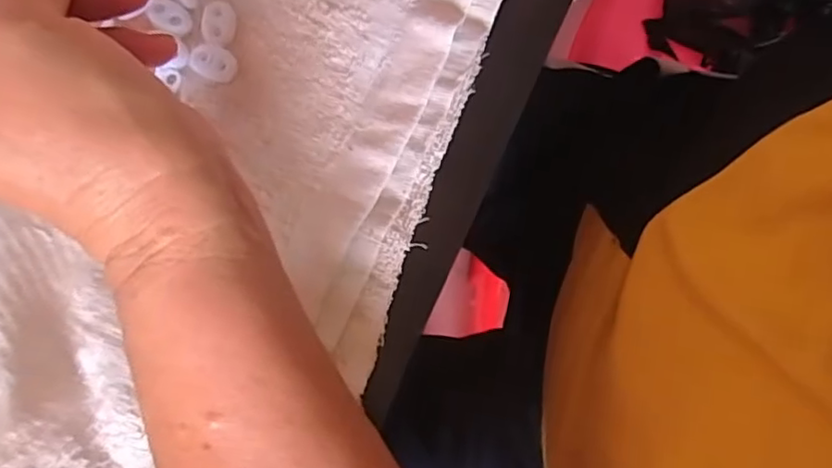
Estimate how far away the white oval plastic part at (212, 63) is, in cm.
28.1
